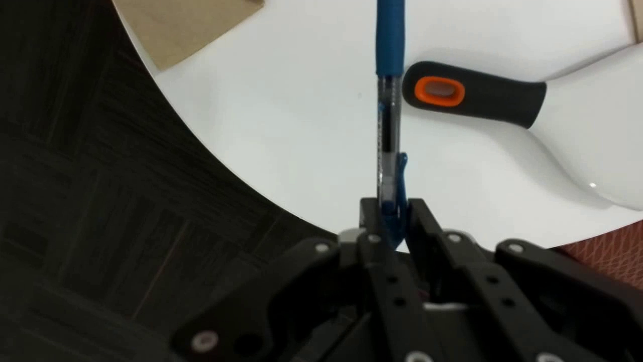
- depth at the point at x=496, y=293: 9 cm
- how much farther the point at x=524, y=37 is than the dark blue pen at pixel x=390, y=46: 14 cm
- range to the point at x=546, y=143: 30 cm
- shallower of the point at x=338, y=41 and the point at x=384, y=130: the point at x=384, y=130
